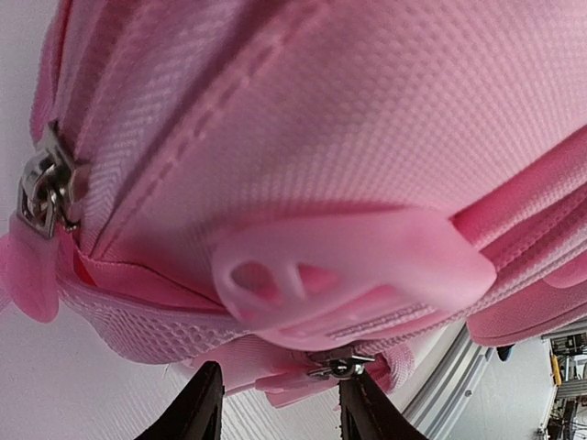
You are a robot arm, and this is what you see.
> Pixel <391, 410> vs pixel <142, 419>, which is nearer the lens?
pixel <391, 410>
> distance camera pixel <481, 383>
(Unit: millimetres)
~408 millimetres
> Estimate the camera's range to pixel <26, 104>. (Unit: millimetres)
~218 millimetres
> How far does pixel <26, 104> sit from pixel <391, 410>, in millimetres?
~354 millimetres
